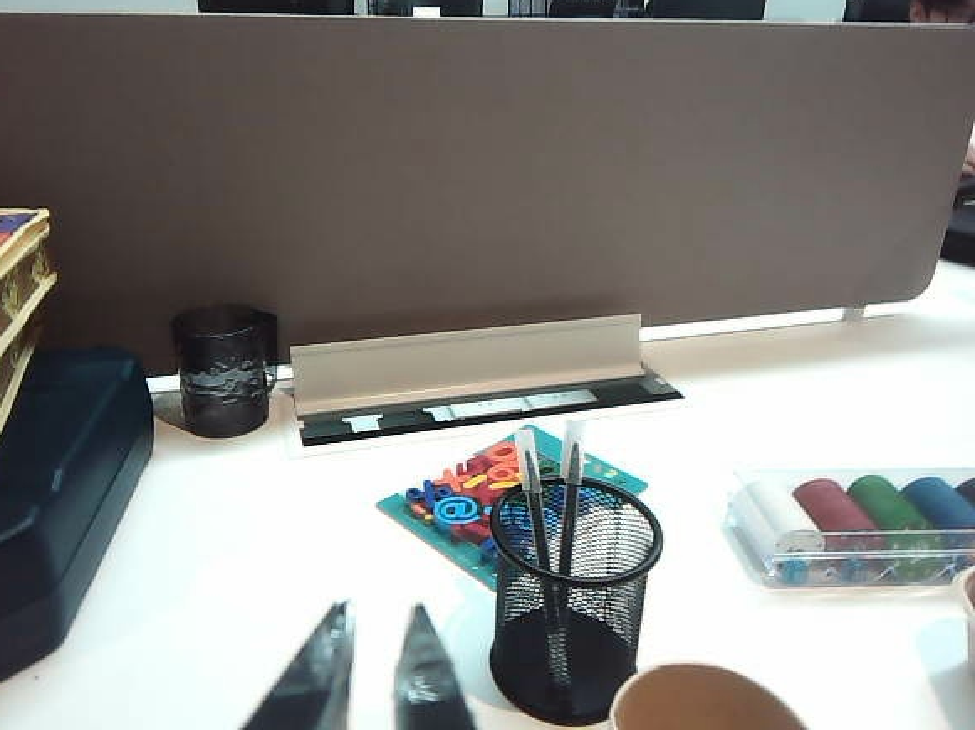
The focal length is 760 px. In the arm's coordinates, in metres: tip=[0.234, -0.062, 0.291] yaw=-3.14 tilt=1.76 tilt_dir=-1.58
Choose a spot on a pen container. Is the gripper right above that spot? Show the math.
Pen container: at (571, 598)
Spot straight below the gripper: below the picture
Offset right in the picture: about 0.058 m
Offset up in the picture: about 0.234 m
Picture right, in the arm's axes = (cos(yaw), sin(yaw)) = (cos(-3.14), sin(-3.14)) = (-1.000, -0.002)
Picture up, in the arm's axes = (-sin(yaw), cos(yaw)) = (0.002, -1.000)
Move = offset right * picture right + offset up * picture up = 0.058 * (-1.000, -0.002) + 0.234 * (0.002, -1.000) = (-0.058, -0.234) m
Goal = tip + move = (0.234, -0.062) + (-0.058, -0.234) = (0.176, -0.296) m
Distance to move = sqrt((-0.058)^2 + (-0.234)^2) = 0.241 m
Lined up (within 0.02 m)? 0.241 >= 0.02, so no
